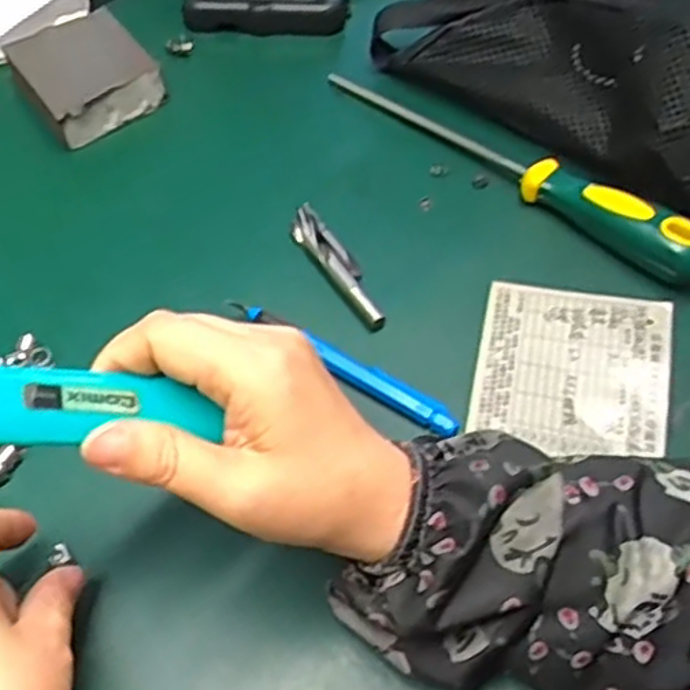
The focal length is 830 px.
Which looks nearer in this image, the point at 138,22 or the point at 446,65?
the point at 446,65

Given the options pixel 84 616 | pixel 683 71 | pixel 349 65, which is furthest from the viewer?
pixel 349 65

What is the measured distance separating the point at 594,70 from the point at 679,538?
0.293 meters

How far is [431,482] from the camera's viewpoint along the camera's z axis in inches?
11.25

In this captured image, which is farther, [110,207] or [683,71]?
[110,207]

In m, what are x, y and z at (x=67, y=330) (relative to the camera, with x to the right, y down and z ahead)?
(-0.149, -0.007, 0.445)

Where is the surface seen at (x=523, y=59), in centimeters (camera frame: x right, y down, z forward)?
(10.4, -16.5, 48.3)

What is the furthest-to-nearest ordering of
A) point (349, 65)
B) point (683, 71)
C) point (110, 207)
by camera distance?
point (349, 65)
point (110, 207)
point (683, 71)

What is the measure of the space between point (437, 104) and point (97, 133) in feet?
0.662

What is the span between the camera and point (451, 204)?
465 mm

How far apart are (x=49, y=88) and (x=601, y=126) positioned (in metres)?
0.311

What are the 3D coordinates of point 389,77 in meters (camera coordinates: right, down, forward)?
(0.027, -0.164, 0.513)

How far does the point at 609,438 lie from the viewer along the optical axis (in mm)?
378

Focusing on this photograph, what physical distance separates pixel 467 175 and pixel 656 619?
0.896 feet

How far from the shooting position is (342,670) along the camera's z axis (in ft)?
1.054

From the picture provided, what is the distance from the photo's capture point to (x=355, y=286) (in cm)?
42.0

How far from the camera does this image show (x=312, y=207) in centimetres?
45.3

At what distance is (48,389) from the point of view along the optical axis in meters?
0.254

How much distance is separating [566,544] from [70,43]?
0.415 m

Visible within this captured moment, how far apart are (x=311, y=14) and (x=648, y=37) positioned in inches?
8.63

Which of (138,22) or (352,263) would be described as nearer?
(352,263)

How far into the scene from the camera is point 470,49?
0.494m

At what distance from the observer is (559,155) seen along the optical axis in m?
0.474
